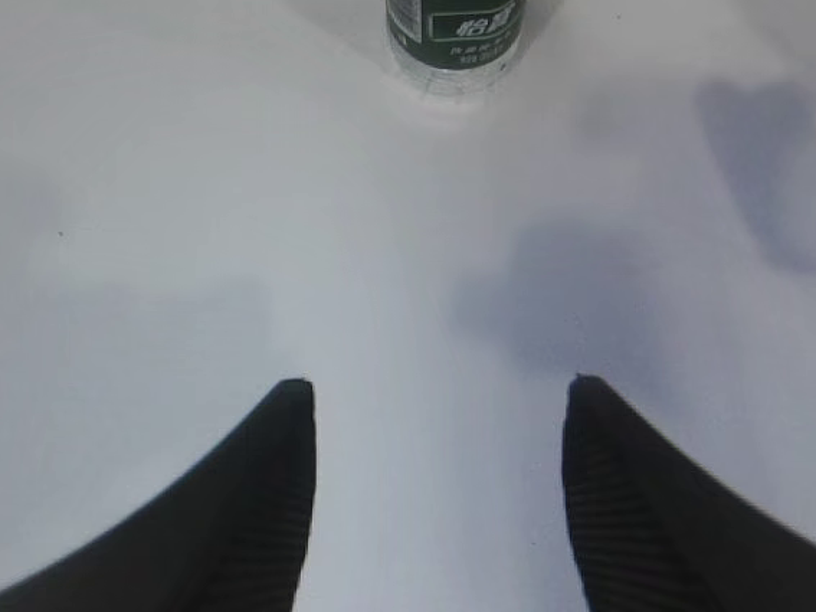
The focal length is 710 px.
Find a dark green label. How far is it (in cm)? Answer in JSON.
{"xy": [452, 29], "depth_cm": 27.3}
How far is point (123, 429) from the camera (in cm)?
28.4
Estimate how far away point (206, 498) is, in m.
0.081
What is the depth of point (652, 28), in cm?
34.0
